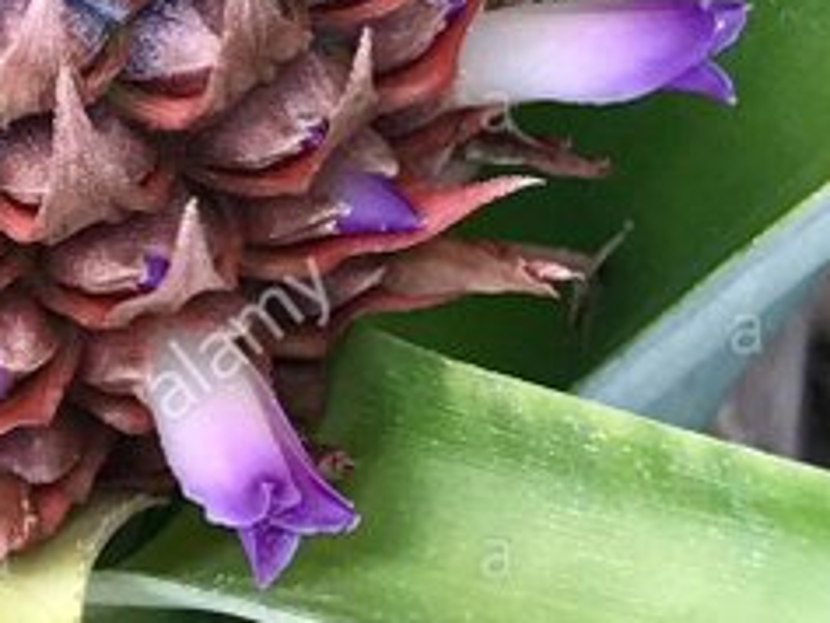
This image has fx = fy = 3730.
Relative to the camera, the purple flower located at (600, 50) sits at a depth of 246 millimetres.
